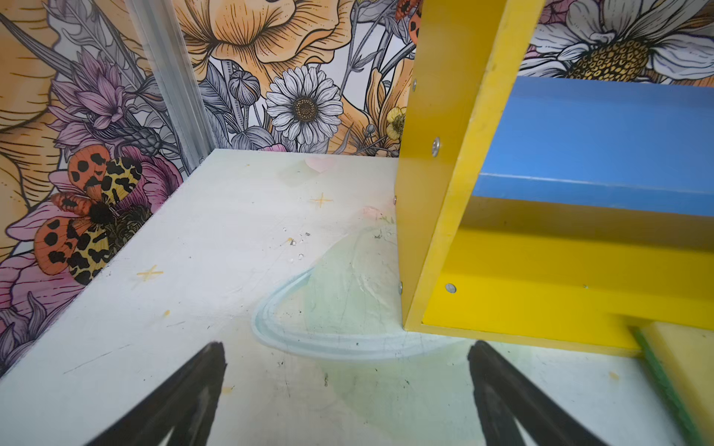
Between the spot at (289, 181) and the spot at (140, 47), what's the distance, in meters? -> Approx. 0.256 meters
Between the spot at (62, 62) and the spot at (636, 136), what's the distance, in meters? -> Approx. 0.483 meters
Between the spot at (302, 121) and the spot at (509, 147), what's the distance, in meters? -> Approx. 0.361 meters
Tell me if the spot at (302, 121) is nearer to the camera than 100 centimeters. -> Yes
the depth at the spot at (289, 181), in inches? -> Approx. 14.4 inches
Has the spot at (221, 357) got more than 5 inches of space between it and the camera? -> No
